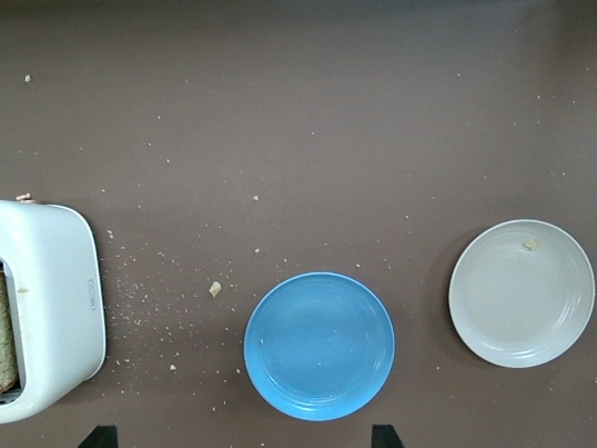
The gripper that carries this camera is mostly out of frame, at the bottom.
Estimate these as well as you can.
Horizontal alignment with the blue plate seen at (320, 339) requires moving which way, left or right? I'm going with right.
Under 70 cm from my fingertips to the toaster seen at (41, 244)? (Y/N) Y
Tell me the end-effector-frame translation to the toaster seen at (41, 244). The gripper should go 22.1 cm left, 6.7 cm up and 26.8 cm forward.
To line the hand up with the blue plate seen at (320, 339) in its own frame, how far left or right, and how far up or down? Go 7.2 cm right and 6.5 cm down.
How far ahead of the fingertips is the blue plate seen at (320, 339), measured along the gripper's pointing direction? The blue plate seen at (320, 339): 40.9 cm.
